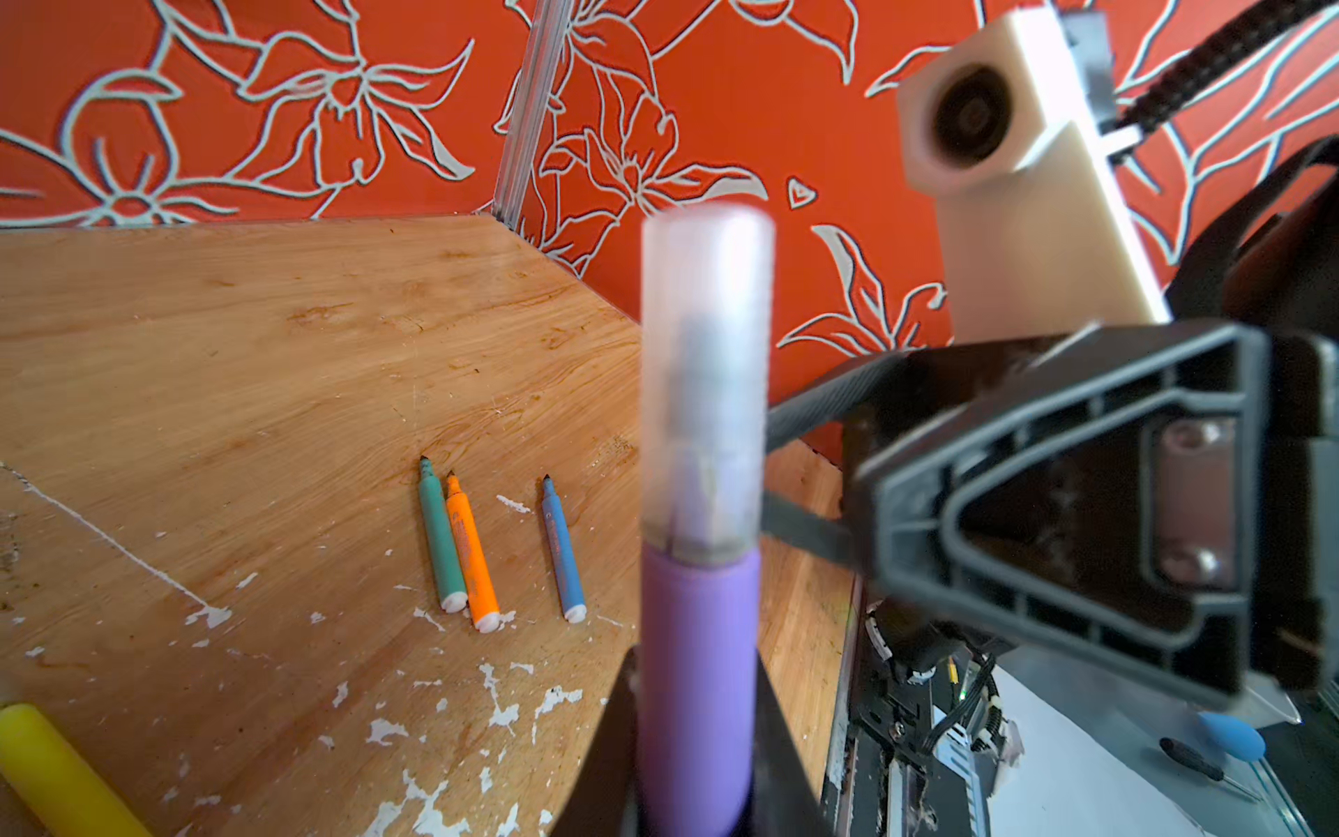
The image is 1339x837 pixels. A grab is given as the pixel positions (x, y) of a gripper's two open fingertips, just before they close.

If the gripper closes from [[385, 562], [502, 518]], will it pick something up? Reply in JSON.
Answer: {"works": true}

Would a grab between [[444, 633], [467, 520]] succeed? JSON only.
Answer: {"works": false, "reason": "finger_hits_object"}

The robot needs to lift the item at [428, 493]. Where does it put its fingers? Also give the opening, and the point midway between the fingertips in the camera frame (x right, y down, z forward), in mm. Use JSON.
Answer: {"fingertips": [[409, 546], [487, 532]], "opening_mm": 51, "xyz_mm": [-162, 90, 330]}

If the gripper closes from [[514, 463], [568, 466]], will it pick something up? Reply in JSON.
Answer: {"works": false, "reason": "misses"}

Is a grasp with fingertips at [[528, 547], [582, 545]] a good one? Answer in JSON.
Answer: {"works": true}

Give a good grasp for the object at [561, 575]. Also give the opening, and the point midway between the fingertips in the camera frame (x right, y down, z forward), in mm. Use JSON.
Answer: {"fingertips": [[534, 545], [577, 542]], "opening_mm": 35, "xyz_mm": [-97, 102, 365]}

